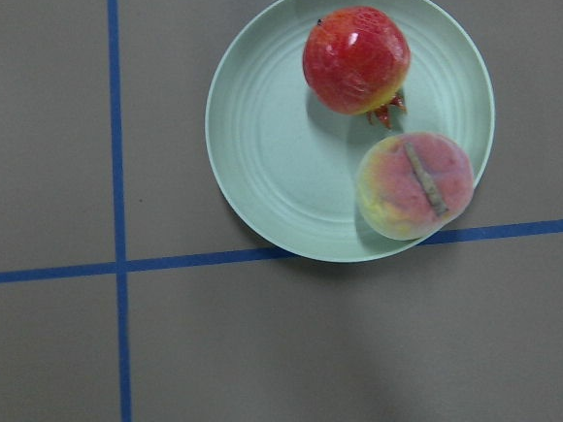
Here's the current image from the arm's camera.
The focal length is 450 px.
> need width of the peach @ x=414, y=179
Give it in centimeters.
My estimate is 8.1cm.
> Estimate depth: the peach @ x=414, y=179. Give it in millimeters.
Approximately 304mm.
